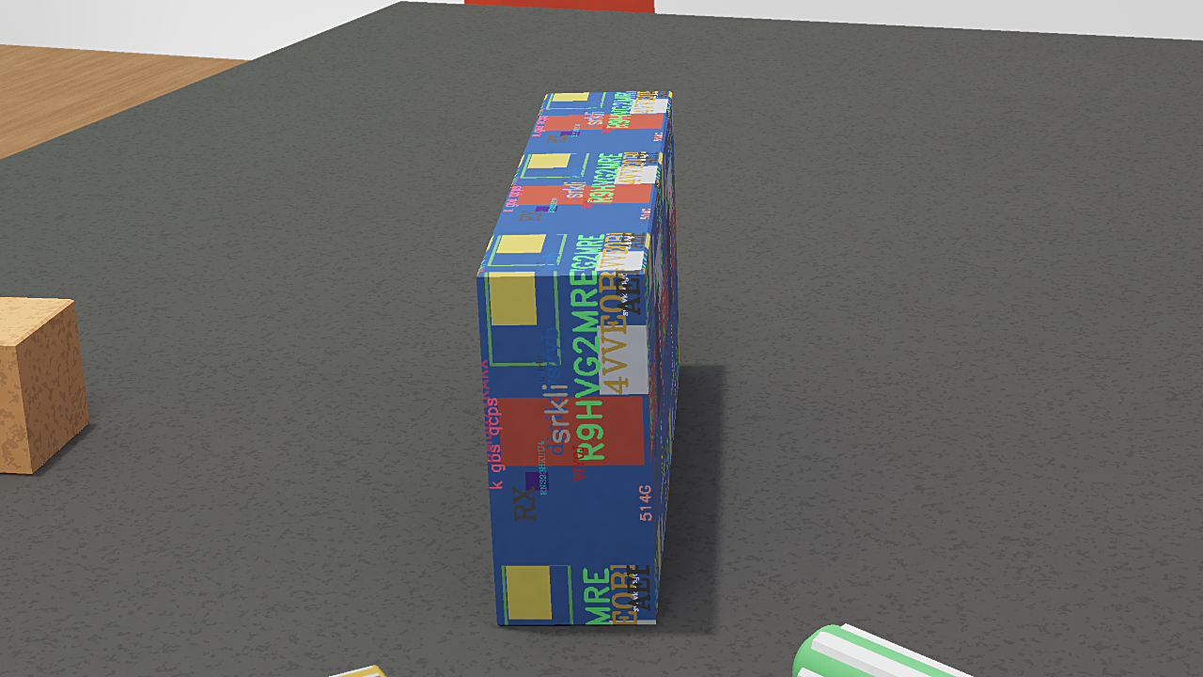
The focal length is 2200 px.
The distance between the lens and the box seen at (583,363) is 0.50 m.
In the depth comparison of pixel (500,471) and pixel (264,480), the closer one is pixel (500,471).
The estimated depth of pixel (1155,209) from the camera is 0.83 m.
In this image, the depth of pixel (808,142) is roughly 0.94 m.
